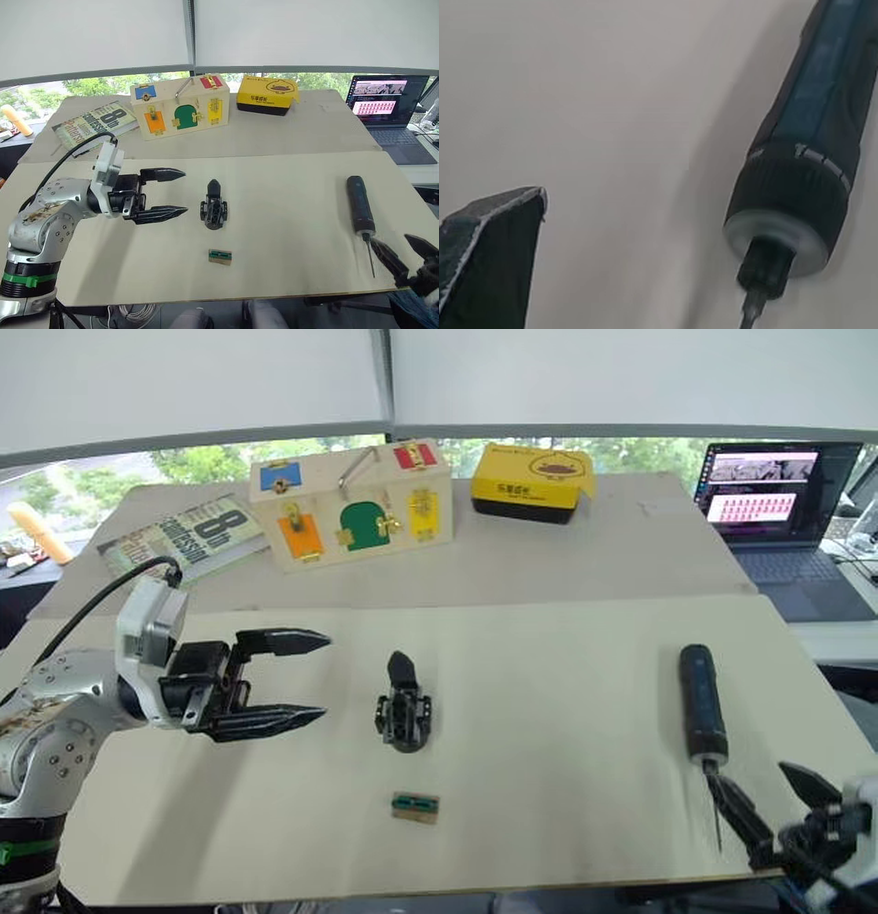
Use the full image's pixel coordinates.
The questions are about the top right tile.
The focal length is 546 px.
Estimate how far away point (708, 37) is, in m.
0.280
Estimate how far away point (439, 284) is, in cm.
6.4
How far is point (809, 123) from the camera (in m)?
0.189
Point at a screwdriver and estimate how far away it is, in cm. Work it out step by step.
Pixel: (813, 134)
Edges: (731, 193), (838, 233)
Span in pixels = √((838 - 731)² + (233 - 193)²) = 114 px
True span ≈ 3.6 cm
Distance from the camera = focal length · true span / span in pixels = 546 · 3.6 / 114 = 17.2 cm
